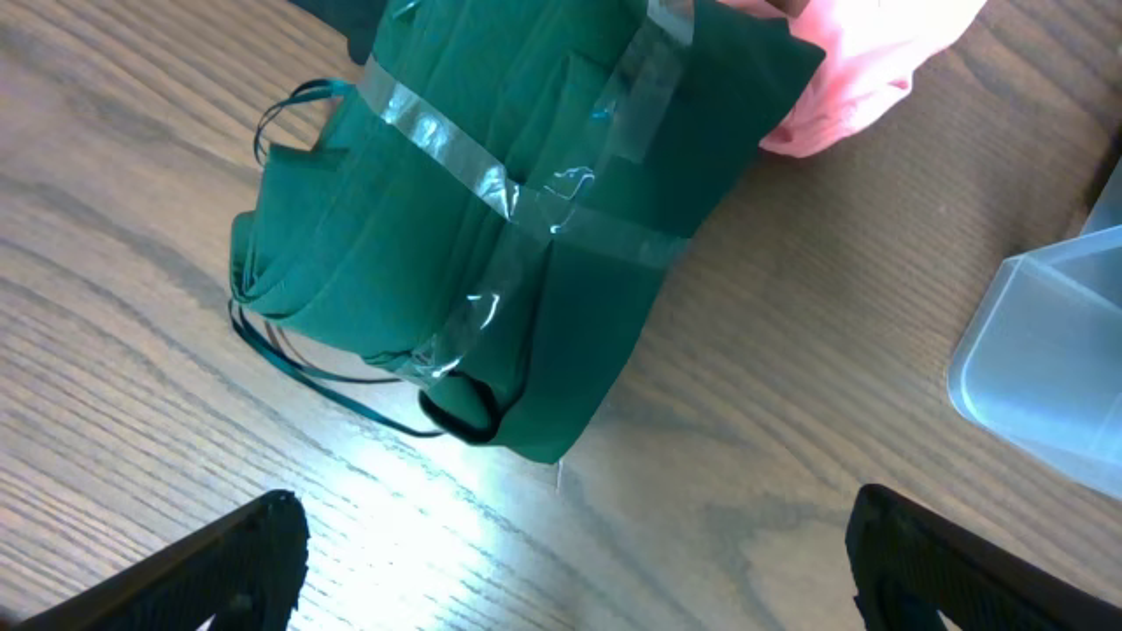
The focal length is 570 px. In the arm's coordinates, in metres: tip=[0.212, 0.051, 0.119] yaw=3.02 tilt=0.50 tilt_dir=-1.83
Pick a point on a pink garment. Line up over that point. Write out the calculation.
Pink garment: at (879, 35)
Where the gripper would land: (542, 426)
Gap right in the image ≈ 0.124 m
Gap up in the image ≈ 0.144 m
Image right, in the arm's axes = (cos(yaw), sin(yaw)) = (cos(3.02), sin(3.02)) = (-0.993, 0.121)
Image up, in the arm's axes = (-sin(yaw), cos(yaw)) = (-0.121, -0.993)
Move = gap right * image right + gap up * image up = 0.124 * (-0.993, 0.121) + 0.144 * (-0.121, -0.993) = (-0.141, -0.128) m
New position = tip + move = (0.212, 0.051) + (-0.141, -0.128) = (0.071, -0.077) m
Distance to move = sqrt((-0.141)^2 + (-0.128)^2) = 0.190 m
Lined up already (within 0.02 m)? 0.190 >= 0.02, so no
